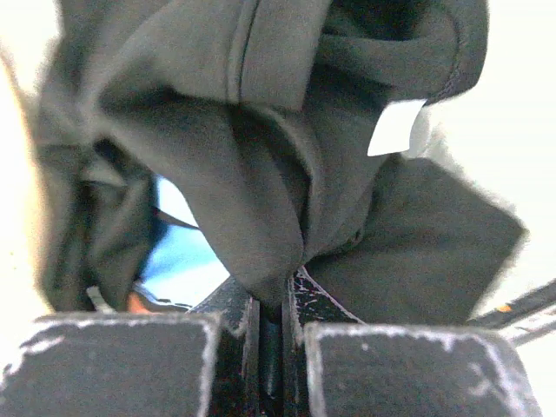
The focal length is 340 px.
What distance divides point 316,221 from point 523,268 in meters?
0.148

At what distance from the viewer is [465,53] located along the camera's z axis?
11.6 cm

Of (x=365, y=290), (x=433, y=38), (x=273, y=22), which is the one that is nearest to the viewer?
(x=273, y=22)

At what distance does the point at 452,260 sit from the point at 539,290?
6.6 centimetres

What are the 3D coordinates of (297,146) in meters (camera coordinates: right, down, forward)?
(0.007, -0.021, 0.111)

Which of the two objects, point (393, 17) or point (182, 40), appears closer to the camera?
point (182, 40)

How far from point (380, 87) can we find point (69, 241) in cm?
18.4

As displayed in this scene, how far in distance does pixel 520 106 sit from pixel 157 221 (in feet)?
0.638

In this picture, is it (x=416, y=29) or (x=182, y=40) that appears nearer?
(x=182, y=40)

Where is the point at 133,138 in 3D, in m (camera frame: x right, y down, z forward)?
(-0.043, -0.021, 0.100)

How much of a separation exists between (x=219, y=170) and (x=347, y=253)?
0.312 ft

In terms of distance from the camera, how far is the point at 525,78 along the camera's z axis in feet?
0.542

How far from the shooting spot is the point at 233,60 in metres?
0.091

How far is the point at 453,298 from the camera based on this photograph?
175mm

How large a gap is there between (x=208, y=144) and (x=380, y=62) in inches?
2.53

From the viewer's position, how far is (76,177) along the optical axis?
186 mm

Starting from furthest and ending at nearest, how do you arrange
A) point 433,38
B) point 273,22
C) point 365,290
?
point 365,290 > point 433,38 > point 273,22

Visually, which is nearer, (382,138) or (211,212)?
(211,212)

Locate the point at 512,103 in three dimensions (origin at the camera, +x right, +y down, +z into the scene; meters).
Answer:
(0.119, -0.054, 0.169)

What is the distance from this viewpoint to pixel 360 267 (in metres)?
0.169

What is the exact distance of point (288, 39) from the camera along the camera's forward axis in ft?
0.300

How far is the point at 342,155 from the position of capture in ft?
0.416

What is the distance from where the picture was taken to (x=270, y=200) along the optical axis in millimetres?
101
